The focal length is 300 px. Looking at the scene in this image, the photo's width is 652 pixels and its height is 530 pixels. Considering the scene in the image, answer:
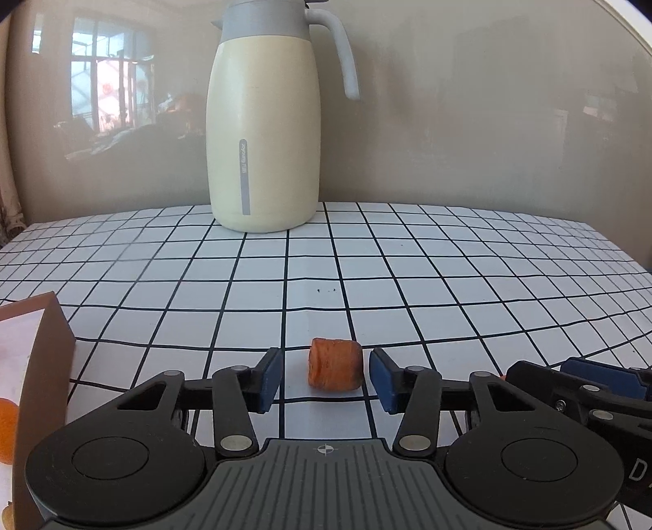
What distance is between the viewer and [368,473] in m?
0.05

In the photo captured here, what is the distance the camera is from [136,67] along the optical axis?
303 millimetres

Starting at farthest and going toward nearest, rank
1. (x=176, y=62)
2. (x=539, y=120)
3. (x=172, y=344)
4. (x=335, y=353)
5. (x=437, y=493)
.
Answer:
(x=539, y=120)
(x=176, y=62)
(x=172, y=344)
(x=335, y=353)
(x=437, y=493)

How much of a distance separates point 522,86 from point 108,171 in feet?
2.30

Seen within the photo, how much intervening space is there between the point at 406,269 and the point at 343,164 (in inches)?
8.69

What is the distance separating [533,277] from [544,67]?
15.93 inches

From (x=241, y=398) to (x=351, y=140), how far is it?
0.40m

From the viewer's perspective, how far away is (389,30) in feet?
1.03

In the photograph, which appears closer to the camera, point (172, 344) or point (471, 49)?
point (172, 344)

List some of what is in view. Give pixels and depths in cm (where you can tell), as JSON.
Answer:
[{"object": "short orange carrot chunk", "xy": [335, 364], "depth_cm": 14.8}, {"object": "cream thermos jug", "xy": [264, 118], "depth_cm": 26.2}, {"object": "brown box", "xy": [35, 391]}, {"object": "small orange fruit", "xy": [7, 424]}]

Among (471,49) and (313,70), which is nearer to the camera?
(313,70)

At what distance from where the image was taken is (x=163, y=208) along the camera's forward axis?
396 millimetres

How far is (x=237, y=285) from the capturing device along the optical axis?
24.4 cm

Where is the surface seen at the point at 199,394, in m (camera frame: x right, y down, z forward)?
(-0.040, 0.035, 0.086)

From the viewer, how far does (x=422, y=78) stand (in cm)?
35.5

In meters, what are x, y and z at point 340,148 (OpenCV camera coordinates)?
(0.021, -0.191, 0.408)

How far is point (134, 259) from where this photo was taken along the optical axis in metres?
0.27

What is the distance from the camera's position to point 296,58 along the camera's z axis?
24.4 centimetres
